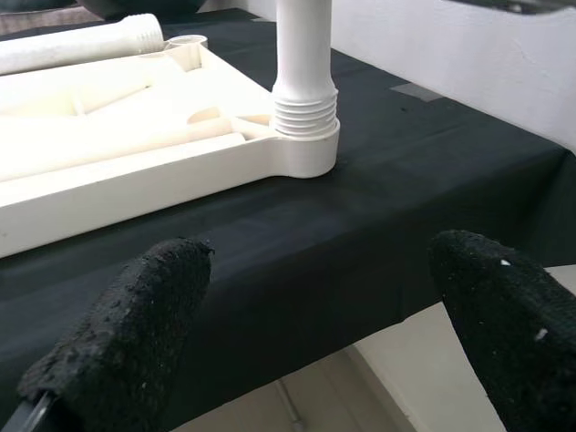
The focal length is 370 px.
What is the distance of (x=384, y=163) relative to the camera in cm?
30.1

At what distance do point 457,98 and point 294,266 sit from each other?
335 millimetres

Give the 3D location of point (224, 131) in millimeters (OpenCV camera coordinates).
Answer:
(-49, -66, 292)

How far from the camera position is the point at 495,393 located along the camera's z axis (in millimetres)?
74

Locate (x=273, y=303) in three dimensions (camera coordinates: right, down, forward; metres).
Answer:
(-0.008, 0.054, 0.227)

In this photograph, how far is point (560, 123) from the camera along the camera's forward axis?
0.347 meters

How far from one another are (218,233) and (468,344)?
181 millimetres

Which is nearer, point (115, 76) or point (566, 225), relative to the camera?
point (566, 225)

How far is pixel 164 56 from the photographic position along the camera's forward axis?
45.9 centimetres

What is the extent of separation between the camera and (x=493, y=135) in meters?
0.341

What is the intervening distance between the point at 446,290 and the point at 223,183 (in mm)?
198

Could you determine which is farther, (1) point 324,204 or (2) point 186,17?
(2) point 186,17

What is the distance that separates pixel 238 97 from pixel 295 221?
171 mm

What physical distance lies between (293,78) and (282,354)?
0.183m

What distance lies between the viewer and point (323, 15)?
22.2 centimetres

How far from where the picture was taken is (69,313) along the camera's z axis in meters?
0.198

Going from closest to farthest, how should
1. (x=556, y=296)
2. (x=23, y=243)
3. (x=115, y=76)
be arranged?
(x=556, y=296) → (x=23, y=243) → (x=115, y=76)

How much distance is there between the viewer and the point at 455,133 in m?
0.344

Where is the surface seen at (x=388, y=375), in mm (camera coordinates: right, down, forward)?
(225, 354, 815)

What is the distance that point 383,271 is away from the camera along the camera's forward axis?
26.1 centimetres

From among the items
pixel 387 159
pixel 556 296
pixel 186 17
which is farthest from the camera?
pixel 186 17

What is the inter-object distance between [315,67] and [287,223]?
0.102 m
